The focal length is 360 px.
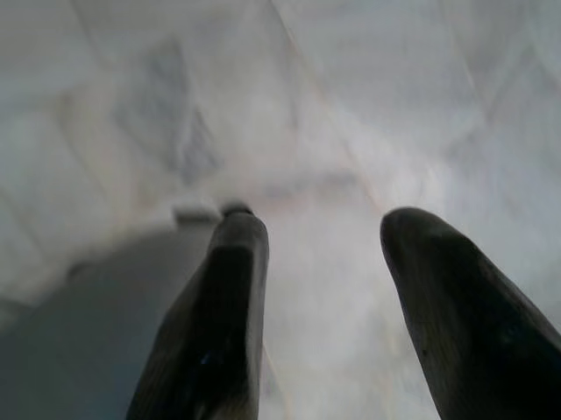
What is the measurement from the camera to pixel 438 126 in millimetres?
637

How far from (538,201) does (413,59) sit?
355mm

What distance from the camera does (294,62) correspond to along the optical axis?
2.019 ft

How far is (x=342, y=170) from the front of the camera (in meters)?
0.631

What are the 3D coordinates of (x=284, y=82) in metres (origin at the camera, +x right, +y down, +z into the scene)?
(0.007, -0.217, 0.616)

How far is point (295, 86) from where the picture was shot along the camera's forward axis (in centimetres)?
61.8

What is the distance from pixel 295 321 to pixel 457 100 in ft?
1.634

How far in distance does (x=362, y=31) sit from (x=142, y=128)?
1.384 ft

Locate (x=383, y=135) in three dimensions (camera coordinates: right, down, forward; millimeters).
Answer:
(185, -128, 633)

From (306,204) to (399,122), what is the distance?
22.4 cm

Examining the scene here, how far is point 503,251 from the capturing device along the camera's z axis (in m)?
0.659

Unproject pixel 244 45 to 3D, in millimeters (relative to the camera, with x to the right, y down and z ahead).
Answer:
(-61, -280, 611)

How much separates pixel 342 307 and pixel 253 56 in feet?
1.558

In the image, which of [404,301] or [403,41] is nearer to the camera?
[404,301]

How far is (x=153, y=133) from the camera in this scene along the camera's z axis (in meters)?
0.614

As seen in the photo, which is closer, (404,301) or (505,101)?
(404,301)

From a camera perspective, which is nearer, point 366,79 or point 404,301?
point 404,301

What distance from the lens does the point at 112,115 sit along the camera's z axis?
0.612 meters

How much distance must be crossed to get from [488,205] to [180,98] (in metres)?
0.593

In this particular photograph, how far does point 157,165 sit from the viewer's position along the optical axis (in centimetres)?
61.8

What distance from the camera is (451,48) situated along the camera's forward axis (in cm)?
63.1
